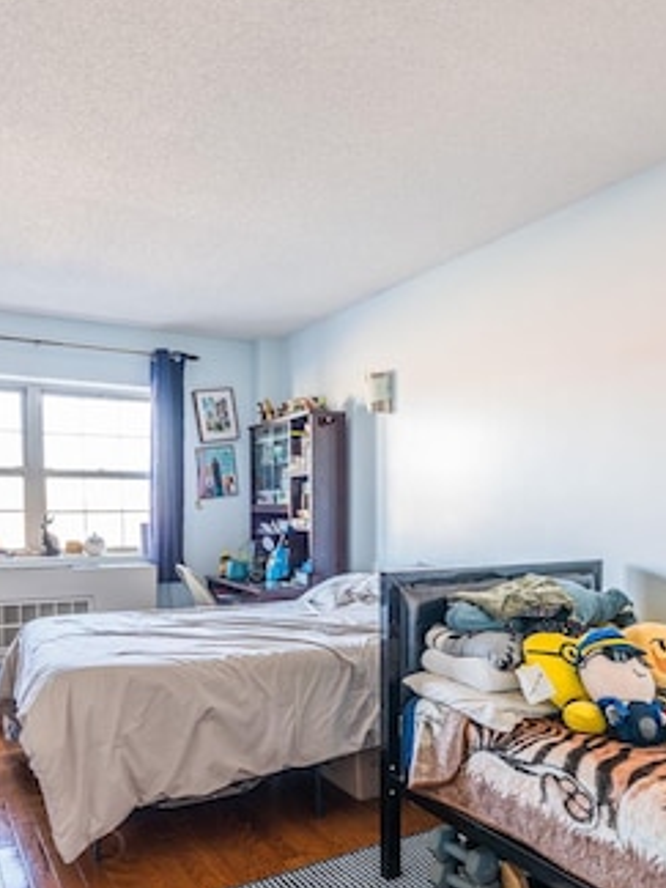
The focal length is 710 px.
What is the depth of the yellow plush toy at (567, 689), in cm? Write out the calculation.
Endpoints: (542, 631), (573, 731)
Actual span ≈ 27.0 cm
Span in the image = sqrt((573 - 542)^2 + (731 - 631)^2) = 105 px
Distance from the camera = focal length * actual span / span in the image = 710 * 27.0 / 105 = 182.6 cm
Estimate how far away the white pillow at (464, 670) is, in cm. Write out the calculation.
Endpoints: (422, 652), (518, 688)
Actual span ≈ 28.4 cm
Span in the image = sqrt((518 - 422)^2 + (688 - 652)^2) = 103 px
Distance from the camera = focal length * actual span / span in the image = 710 * 28.4 / 103 = 195.8 cm
